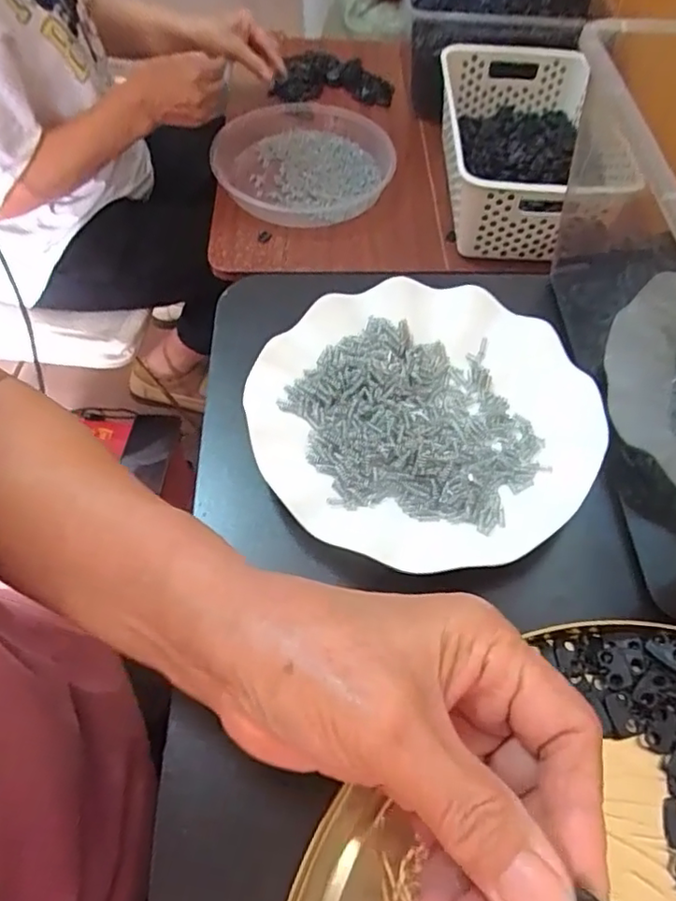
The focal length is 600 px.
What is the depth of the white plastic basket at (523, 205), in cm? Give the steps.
Edge pixels: (514, 46), (515, 260)
True size ~ 27.4 cm
Size in the image = sqrt((515 - 514)**2 + (260 - 46)**2) = 214 px
Depth = focal length * true size / size in the image = 600 * 27.4 / 214 = 76.8 cm
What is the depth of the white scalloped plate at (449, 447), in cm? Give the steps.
Edge pixels: (246, 424), (607, 424)
True size ~ 20.0 cm
Size in the image = 607 - 246 = 361 px
Depth = focal length * true size / size in the image = 600 * 20.0 / 361 = 33.2 cm
